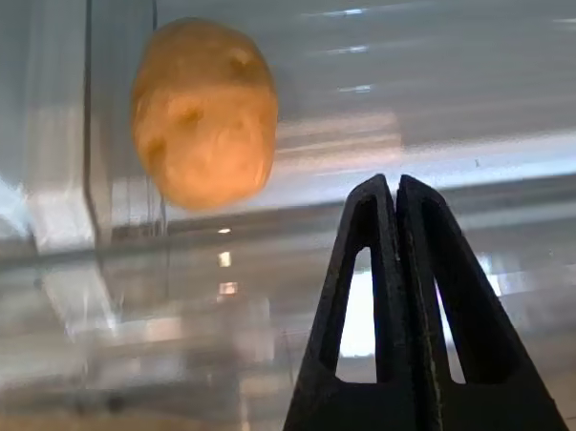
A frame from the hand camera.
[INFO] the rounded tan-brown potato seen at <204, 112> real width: 2.4 inches
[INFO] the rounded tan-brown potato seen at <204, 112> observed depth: 10.2 inches
